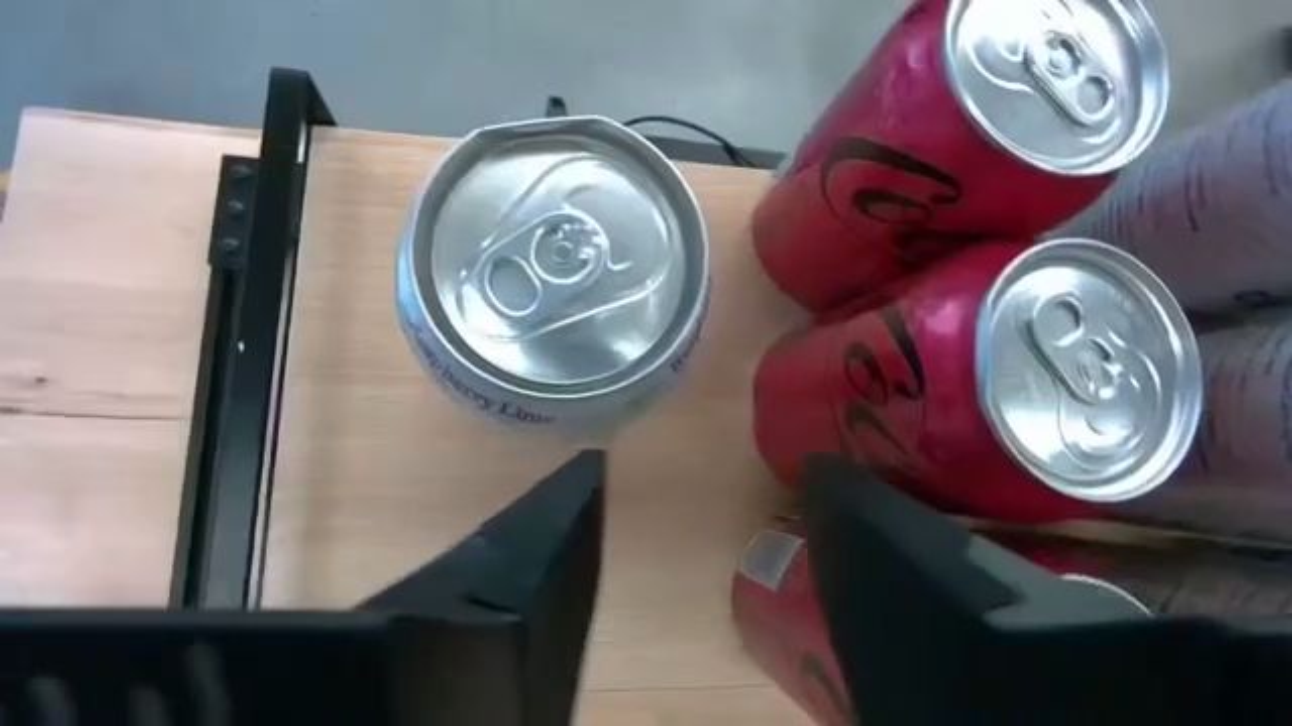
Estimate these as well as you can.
Work out how far the red can at [1002, 386] is from the silver can at [554, 245]. Answer in meters. Answer in JSON.
Answer: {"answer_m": 0.093}
narrower than 0.03 metres, the red can at [1002, 386]? Answer in JSON.
Answer: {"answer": false}
The silver can at [554, 245]: how wide? Answer in meters. Answer in JSON.
Answer: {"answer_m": 0.062}
What length does the red can at [1002, 386] have? Answer in meters. Answer in JSON.
Answer: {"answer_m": 0.125}
